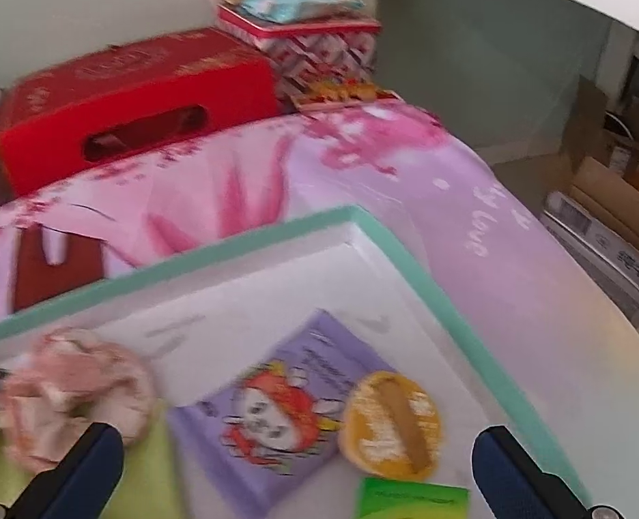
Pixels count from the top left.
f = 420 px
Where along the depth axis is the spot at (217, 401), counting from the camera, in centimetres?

I'd say 17.1 cm.

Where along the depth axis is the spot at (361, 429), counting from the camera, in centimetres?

I'd say 16.0 cm.

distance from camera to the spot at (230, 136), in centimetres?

It's roughly 38.5 cm from the lens.

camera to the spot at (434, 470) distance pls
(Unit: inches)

That's 6.8 in.

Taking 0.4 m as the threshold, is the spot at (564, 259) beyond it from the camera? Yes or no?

No

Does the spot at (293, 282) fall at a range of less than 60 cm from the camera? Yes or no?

Yes

